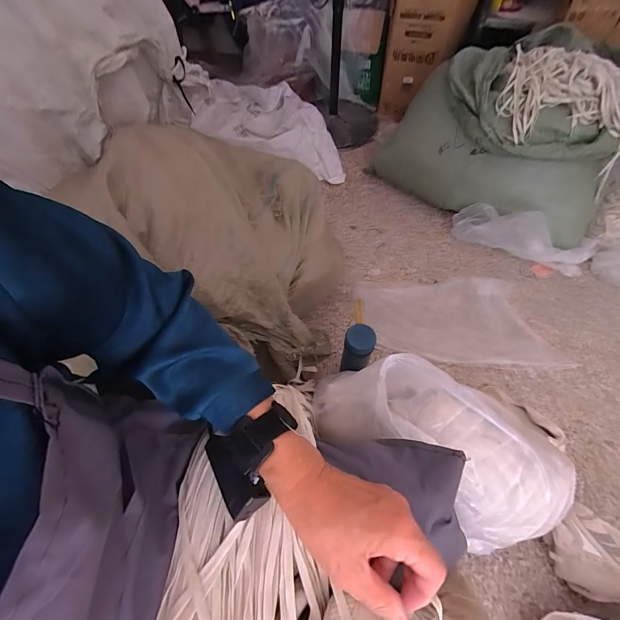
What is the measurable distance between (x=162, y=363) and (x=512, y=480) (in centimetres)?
47.6

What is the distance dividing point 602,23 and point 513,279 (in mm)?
773

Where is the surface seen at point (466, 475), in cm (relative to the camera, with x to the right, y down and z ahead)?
(21.2, 22.5, 45.2)

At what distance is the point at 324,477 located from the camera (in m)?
0.260

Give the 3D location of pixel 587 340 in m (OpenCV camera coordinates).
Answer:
(0.754, 0.083, 0.907)

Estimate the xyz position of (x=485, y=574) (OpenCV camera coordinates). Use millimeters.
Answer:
(343, 515, 651)

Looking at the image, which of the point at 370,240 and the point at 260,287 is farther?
the point at 370,240

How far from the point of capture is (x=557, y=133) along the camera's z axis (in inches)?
33.19

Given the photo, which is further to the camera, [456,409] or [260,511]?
[456,409]

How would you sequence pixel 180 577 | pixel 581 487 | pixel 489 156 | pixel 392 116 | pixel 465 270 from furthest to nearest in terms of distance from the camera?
pixel 392 116, pixel 465 270, pixel 489 156, pixel 581 487, pixel 180 577

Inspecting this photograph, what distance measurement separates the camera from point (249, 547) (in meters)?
0.288

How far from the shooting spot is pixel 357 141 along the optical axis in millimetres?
1347

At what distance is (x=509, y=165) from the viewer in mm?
912

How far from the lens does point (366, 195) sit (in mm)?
1197

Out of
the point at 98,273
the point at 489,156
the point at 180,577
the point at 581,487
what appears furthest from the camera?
the point at 489,156

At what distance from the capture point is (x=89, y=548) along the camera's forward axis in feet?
0.621

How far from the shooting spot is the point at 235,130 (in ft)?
4.771

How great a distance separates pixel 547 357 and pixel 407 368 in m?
0.595

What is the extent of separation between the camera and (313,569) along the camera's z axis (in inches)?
11.67

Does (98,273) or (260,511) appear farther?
(260,511)

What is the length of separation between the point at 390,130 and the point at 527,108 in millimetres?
549

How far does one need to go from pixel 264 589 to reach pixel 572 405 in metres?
0.863

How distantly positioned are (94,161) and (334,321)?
2.270 ft
